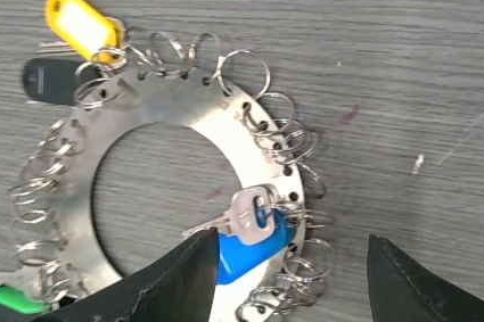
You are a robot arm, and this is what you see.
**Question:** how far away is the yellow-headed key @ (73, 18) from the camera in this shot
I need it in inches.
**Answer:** It's 8.5 in away.

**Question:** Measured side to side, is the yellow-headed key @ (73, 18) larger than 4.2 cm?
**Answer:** No.

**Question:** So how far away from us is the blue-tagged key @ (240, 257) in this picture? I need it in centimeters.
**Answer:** Its depth is about 19.8 cm.

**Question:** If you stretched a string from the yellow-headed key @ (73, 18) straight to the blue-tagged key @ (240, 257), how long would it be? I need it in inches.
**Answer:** I get 5.6 in.

